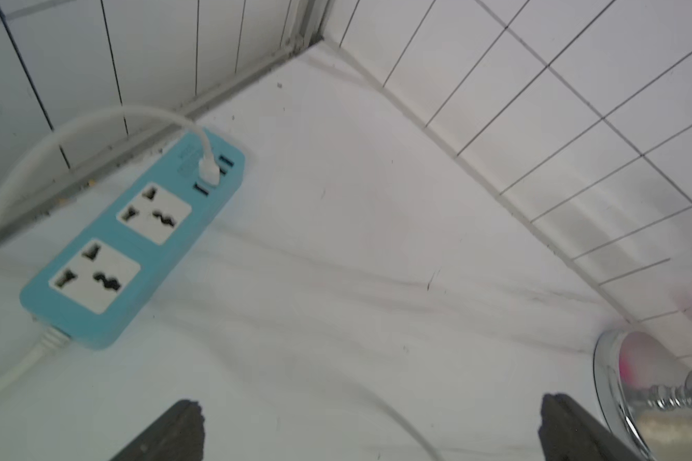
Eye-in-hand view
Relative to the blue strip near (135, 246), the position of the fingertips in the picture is lower.
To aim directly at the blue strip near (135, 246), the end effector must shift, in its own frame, down.
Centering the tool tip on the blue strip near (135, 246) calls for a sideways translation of 5.9 in to the left.
